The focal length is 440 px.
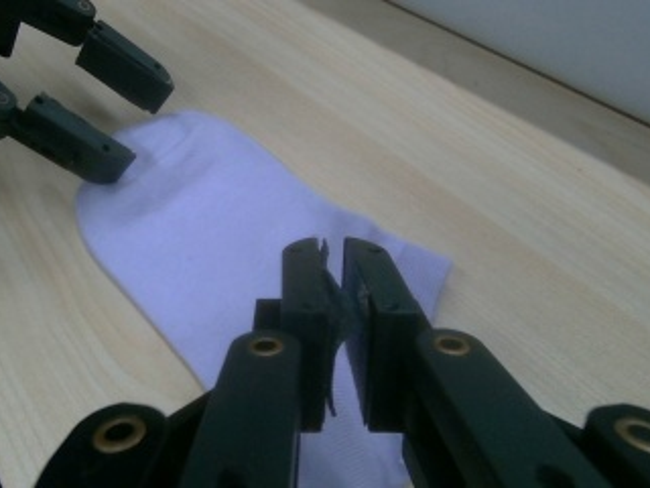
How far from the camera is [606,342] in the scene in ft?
0.51

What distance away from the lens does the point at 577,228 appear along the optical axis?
6.98 inches

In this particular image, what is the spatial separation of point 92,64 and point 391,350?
0.19 meters

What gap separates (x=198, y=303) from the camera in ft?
0.54

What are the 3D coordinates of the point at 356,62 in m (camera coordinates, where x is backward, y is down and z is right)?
(-0.230, -0.094, 0.016)

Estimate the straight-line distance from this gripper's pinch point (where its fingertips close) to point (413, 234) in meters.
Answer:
0.07

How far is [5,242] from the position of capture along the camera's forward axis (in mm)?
181

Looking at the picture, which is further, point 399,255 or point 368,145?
point 368,145

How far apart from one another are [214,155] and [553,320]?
153mm

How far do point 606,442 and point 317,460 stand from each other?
0.10m

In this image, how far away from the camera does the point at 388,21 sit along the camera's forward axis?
24.5 centimetres

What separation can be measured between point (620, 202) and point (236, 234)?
0.15 metres

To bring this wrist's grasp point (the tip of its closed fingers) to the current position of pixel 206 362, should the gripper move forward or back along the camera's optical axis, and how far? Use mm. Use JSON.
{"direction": "forward", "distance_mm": 41}

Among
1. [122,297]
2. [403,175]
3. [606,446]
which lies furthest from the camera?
[403,175]

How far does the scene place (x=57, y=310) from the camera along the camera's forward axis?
165 mm

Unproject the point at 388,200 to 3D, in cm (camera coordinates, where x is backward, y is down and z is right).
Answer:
(-18.7, -1.8, 2.6)

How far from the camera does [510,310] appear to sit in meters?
0.16

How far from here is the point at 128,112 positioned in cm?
21.7

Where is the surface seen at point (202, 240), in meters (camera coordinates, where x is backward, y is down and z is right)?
(-0.179, -0.001, -0.051)

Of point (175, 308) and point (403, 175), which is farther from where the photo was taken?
point (403, 175)

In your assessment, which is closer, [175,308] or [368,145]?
[175,308]

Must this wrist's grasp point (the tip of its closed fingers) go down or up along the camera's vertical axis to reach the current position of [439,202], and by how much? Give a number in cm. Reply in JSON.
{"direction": "up", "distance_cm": 2.4}

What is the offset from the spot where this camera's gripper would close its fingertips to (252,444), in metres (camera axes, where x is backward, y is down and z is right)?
(0.067, 0.014, -0.007)

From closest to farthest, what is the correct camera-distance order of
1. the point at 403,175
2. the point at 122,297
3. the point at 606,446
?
the point at 606,446 → the point at 122,297 → the point at 403,175

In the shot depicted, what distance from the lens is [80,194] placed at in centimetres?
19.3

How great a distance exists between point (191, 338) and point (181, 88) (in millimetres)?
136

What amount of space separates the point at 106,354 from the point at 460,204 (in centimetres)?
14.9
